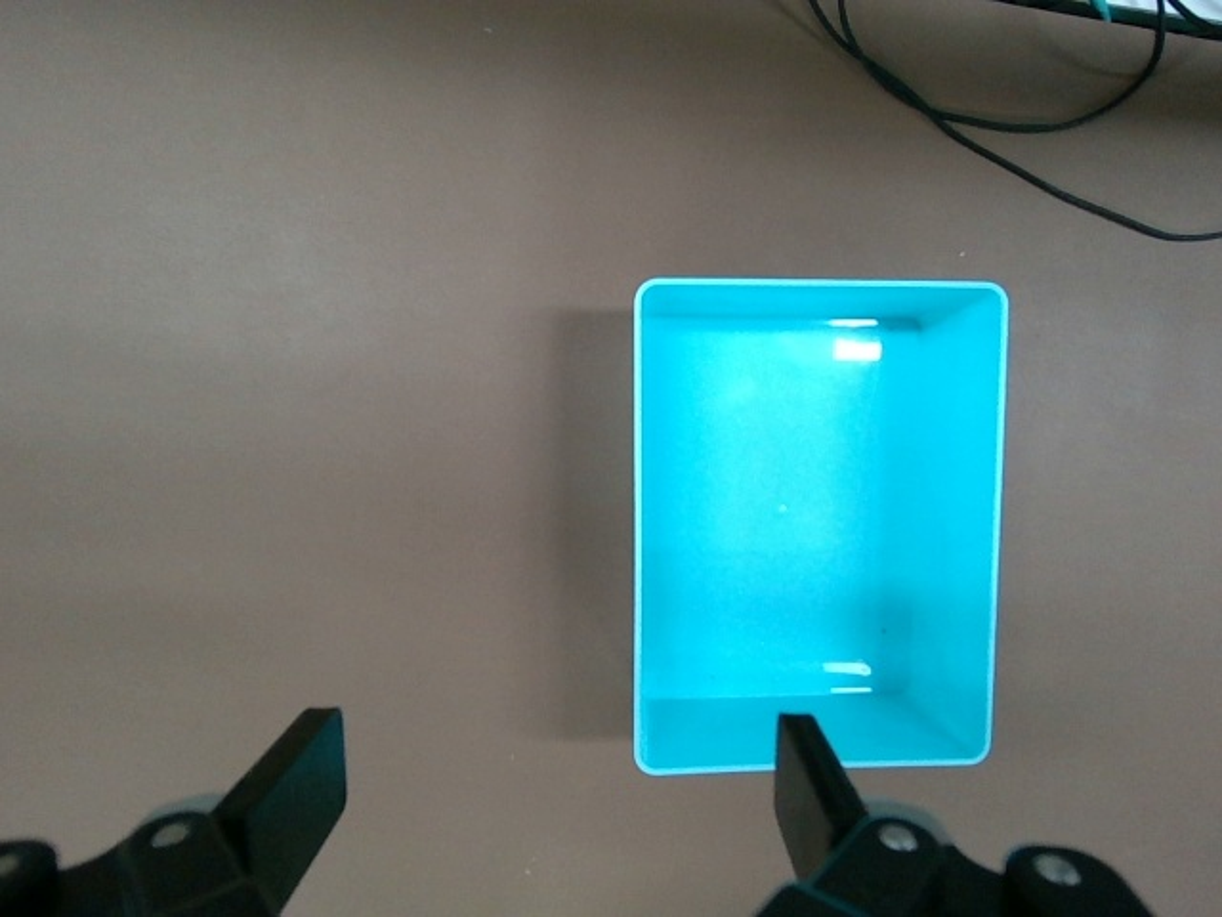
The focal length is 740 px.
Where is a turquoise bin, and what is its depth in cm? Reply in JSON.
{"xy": [821, 425], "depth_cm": 57.0}
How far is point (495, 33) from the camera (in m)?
0.538
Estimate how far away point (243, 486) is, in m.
0.554
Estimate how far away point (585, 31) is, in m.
0.541
